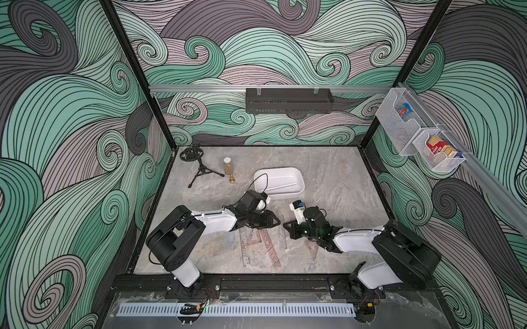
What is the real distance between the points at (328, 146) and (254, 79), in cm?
63.3
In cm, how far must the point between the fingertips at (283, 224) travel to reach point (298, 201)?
14.5
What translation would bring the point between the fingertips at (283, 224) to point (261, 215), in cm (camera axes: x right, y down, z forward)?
-10.2, -6.9, -9.8
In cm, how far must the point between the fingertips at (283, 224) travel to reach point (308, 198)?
19.9
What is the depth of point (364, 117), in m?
1.12
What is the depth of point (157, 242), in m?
0.46
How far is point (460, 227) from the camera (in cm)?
67.5
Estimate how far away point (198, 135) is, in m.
1.22
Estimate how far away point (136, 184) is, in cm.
90.9
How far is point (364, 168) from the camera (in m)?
1.14
